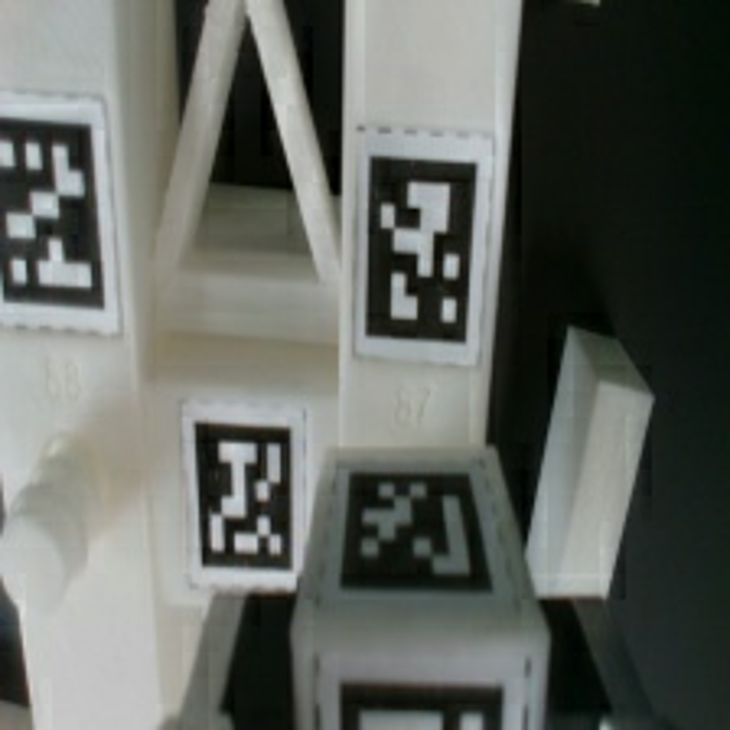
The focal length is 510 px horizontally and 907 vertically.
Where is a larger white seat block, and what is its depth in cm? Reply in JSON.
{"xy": [601, 408], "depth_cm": 17.9}
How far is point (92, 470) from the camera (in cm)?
10.2
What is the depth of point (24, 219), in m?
0.09
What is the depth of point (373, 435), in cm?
10.3
